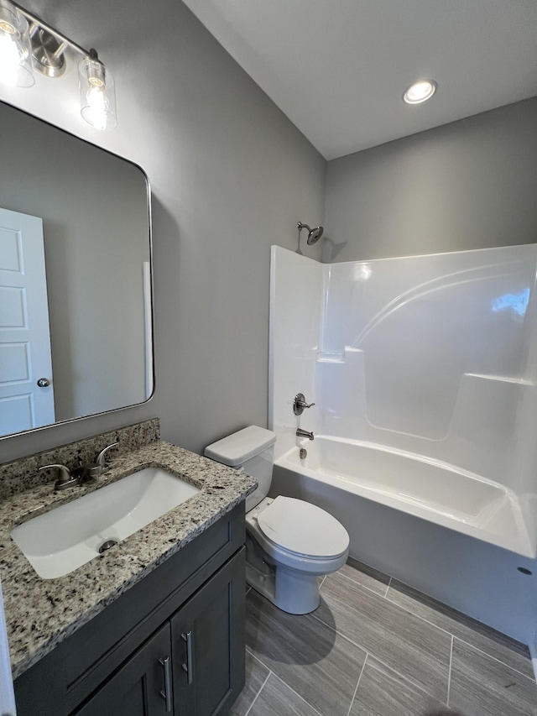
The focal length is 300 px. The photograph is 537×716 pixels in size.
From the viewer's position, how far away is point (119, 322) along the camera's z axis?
3.74 ft

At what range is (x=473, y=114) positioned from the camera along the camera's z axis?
6.21ft

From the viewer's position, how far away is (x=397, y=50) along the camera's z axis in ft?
4.77

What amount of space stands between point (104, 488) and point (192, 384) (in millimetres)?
570

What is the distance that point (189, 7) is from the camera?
125 centimetres

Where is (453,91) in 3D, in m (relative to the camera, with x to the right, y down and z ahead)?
(1.07, -1.53, 1.71)

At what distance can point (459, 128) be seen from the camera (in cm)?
194

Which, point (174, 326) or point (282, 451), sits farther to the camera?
point (282, 451)

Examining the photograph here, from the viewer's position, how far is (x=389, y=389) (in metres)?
2.30

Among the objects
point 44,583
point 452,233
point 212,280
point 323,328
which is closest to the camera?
point 44,583

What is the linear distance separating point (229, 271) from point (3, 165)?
3.07ft

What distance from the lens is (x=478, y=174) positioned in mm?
1924

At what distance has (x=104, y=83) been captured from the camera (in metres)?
0.95

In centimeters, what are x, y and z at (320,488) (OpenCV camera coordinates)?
(32, 81, 184)

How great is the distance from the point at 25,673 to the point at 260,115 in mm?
2309

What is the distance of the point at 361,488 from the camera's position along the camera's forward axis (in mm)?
1772

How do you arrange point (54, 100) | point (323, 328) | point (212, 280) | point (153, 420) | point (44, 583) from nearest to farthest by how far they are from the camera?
point (44, 583) < point (54, 100) < point (153, 420) < point (212, 280) < point (323, 328)

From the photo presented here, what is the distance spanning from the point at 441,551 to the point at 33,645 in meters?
1.71

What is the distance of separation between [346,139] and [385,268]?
97cm

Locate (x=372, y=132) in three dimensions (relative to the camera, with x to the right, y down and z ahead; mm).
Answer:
(725, -1579, 2068)

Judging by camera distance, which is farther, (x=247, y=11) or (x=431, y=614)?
(x=431, y=614)

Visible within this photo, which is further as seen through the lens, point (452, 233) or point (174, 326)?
point (452, 233)

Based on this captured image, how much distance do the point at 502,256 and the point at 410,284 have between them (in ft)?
1.77
